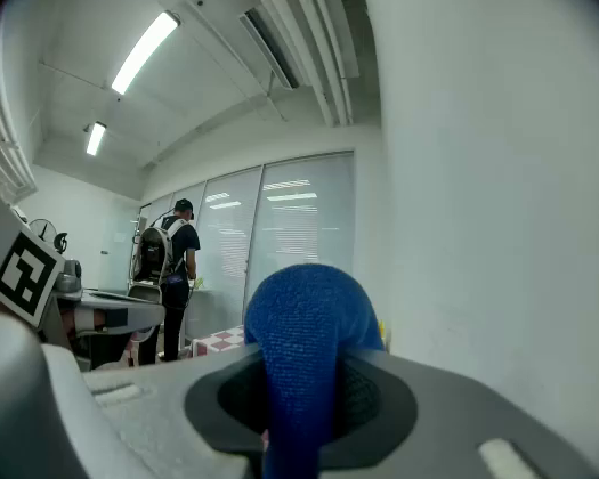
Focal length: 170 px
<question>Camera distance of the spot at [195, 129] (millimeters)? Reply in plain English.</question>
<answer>Seen from the camera, the spot at [195, 129] lies at a depth of 2725 mm.</answer>
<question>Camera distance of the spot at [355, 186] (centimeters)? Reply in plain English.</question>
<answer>The distance from the camera to the spot at [355, 186] is 148.8 cm.</answer>
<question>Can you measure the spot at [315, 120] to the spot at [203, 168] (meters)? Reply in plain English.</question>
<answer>The vector from the spot at [315, 120] to the spot at [203, 168] has a length of 1.897 m.</answer>
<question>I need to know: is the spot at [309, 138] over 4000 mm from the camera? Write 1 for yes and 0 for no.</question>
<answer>0</answer>
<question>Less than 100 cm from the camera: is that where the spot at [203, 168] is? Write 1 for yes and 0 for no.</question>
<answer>0</answer>
